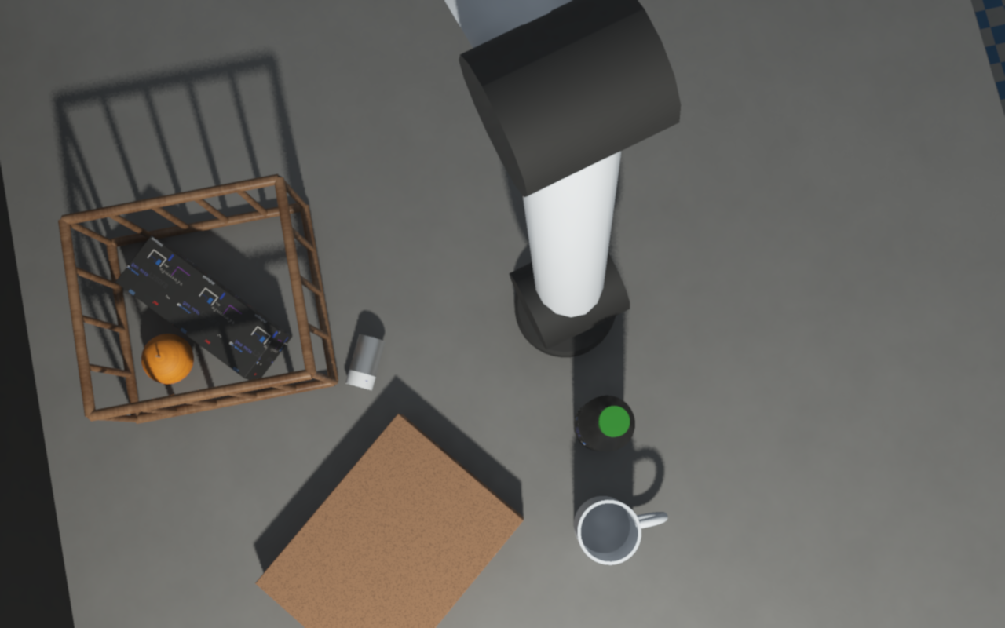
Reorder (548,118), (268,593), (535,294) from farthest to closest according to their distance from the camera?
(268,593) → (535,294) → (548,118)

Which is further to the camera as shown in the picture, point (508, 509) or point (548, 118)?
point (508, 509)

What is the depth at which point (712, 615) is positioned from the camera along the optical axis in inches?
47.78

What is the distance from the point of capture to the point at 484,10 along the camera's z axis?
0.62 meters

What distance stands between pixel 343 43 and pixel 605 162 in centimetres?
74.5

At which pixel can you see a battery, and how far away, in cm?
[365,362], 122.8 cm

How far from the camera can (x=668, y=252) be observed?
4.164ft

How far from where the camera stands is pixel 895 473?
1229mm

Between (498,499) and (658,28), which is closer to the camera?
(498,499)

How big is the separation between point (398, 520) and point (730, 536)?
39.2 centimetres

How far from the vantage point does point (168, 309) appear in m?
1.21

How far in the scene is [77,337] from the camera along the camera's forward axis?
1125 mm

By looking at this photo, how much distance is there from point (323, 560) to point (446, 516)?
0.491 feet

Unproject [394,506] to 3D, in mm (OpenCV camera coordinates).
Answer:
(-124, 222, 1191)

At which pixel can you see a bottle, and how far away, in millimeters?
(604, 424), 1015 millimeters

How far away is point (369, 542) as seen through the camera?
3.892 ft

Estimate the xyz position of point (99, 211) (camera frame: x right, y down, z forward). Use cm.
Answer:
(-44.5, -11.3, 114.2)

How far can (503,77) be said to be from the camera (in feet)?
1.88

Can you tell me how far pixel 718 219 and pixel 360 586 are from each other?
0.61 meters
